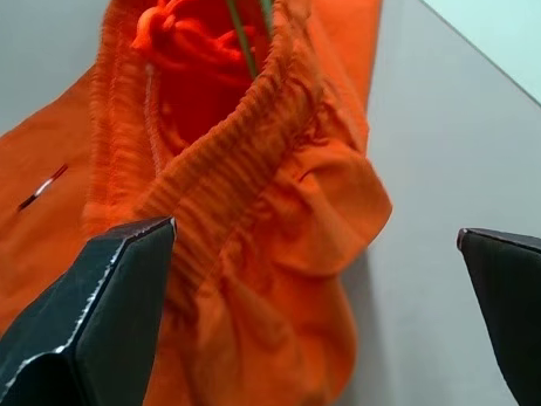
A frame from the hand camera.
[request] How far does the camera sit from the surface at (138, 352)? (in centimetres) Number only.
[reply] 7.6
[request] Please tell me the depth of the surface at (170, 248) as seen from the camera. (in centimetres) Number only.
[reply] 10.0
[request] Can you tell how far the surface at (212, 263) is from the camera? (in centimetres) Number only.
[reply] 12.8
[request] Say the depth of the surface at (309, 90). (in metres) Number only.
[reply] 0.141
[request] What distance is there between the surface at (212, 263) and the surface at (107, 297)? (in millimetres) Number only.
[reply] 63
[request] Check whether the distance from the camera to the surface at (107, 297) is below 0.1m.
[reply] yes
